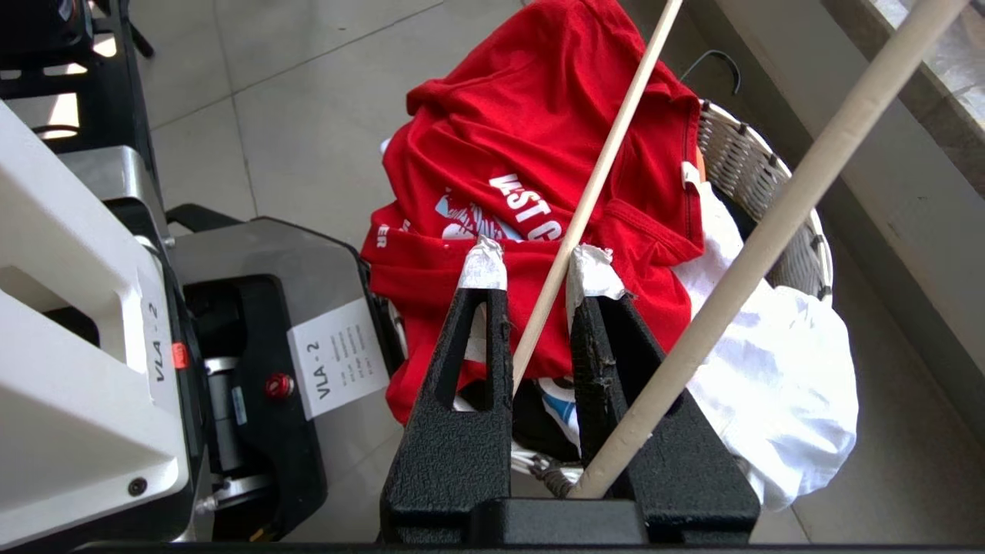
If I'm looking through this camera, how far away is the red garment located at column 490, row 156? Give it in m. Looks like 0.415 meters.
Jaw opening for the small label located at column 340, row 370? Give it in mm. Roughly 97 millimeters.
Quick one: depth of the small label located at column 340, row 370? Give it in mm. Roughly 525 millimeters.
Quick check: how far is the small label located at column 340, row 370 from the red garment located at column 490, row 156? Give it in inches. I'd say 10.9 inches.
